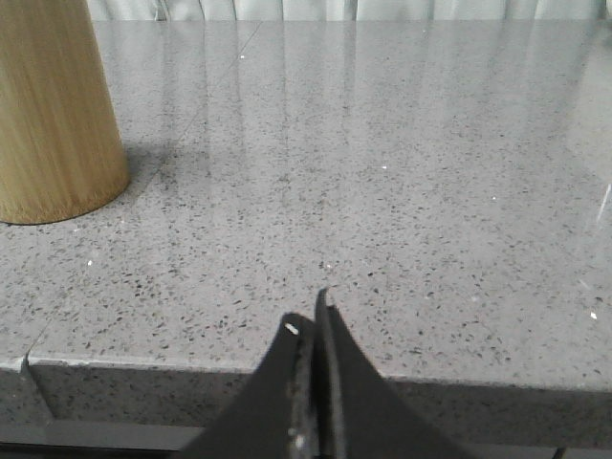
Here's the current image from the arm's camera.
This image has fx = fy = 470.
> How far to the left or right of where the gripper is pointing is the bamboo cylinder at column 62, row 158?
About 12.8 centimetres to the left, I think.
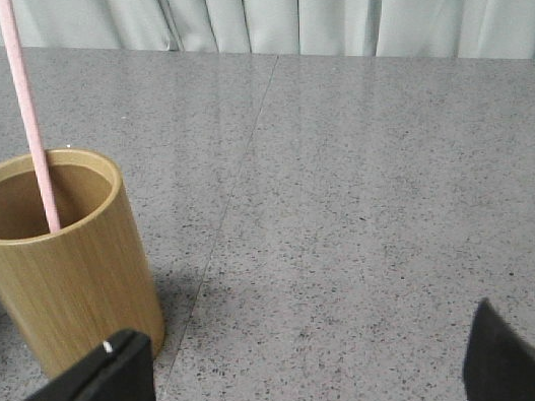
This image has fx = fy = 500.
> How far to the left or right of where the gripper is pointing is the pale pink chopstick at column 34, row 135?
About 14.9 centimetres to the left, I think.
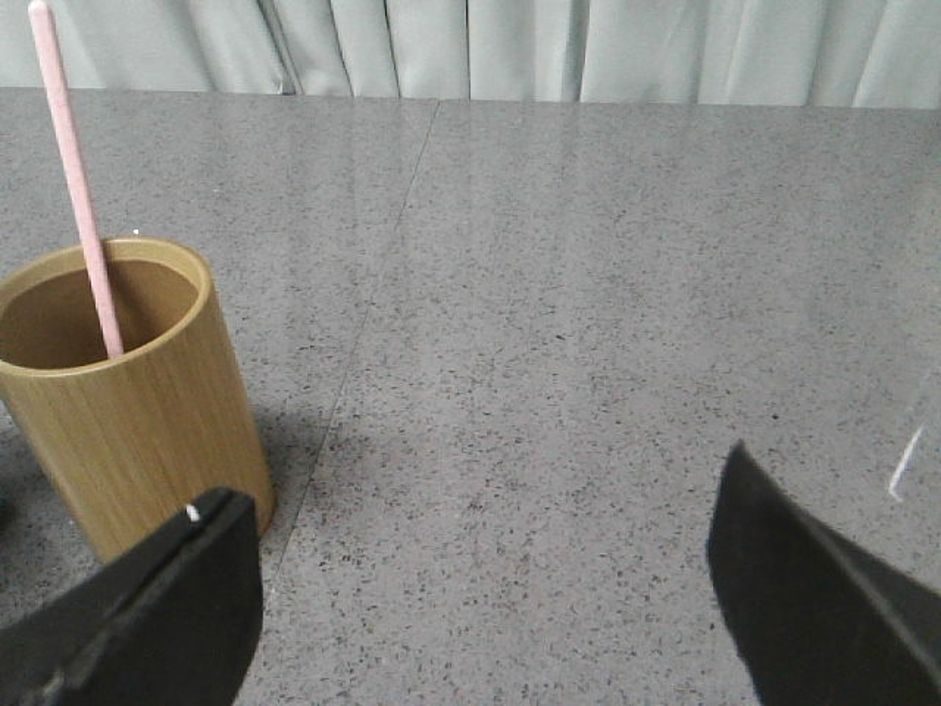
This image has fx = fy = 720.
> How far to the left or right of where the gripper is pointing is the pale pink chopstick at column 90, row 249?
About 14.9 centimetres to the left, I think.
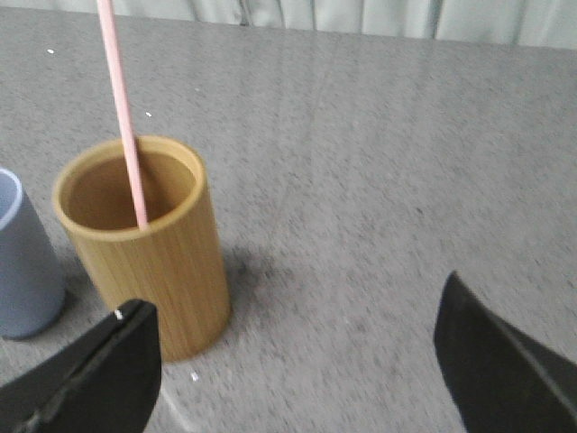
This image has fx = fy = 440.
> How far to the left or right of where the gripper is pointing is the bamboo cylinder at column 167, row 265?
About 6.8 centimetres to the left, I think.
